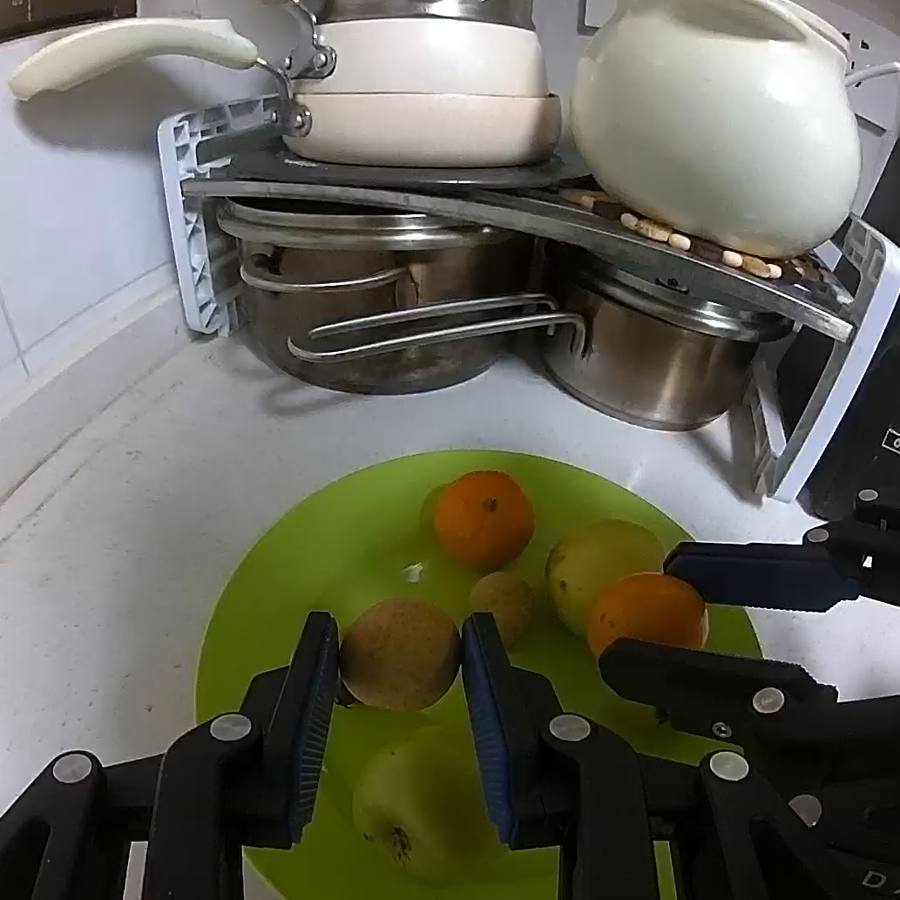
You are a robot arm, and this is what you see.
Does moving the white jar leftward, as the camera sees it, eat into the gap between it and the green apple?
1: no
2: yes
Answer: 2
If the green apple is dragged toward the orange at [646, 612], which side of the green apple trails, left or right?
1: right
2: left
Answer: 2
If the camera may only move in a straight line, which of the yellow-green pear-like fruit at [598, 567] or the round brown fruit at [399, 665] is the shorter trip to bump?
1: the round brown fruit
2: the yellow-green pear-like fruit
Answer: 1
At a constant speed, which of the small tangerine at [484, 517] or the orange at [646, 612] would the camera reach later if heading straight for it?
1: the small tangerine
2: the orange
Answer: 1
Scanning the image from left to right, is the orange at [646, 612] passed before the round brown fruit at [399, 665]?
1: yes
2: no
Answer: 2
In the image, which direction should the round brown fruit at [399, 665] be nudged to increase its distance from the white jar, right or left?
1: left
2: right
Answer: 1
